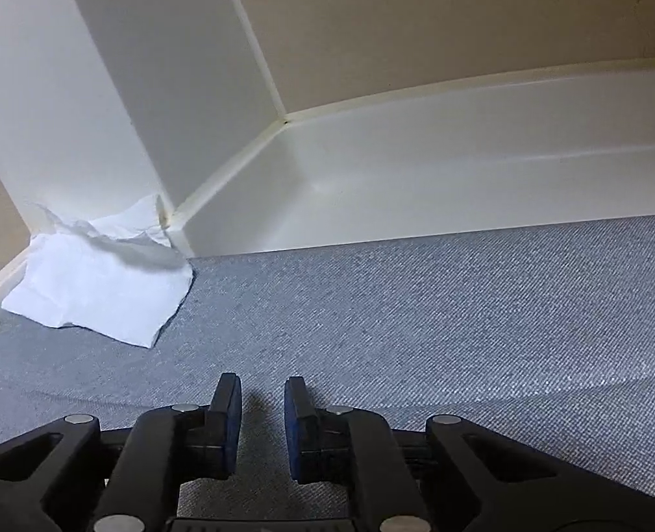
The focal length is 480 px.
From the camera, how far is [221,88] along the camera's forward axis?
303 mm

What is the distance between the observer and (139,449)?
0.249 ft

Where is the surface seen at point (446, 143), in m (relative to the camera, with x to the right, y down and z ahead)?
(0.084, -0.085, 0.324)

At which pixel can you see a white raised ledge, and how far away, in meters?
[496, 164], 0.316 meters

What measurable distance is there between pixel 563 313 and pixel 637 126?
0.192 meters

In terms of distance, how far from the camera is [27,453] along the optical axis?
0.071 metres

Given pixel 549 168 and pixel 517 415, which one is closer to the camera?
pixel 517 415

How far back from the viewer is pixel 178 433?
88mm

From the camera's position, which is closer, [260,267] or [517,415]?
[517,415]

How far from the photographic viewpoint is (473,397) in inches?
5.93

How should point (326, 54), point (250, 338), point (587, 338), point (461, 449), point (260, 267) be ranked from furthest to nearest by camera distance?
point (326, 54) > point (260, 267) > point (250, 338) > point (587, 338) > point (461, 449)

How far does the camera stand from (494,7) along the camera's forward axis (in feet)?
0.895

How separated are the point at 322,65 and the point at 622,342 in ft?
0.908

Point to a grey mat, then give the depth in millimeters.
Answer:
(463,333), 174 millimeters

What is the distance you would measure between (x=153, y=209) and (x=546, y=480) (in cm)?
23.8

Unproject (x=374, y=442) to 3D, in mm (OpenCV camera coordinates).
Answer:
(9, 32, 85)

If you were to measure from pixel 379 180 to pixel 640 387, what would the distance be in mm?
253

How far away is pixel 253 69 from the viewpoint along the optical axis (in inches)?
13.30

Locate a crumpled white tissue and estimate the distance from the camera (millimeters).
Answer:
(103, 281), 258 millimeters

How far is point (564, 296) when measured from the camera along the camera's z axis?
170 mm
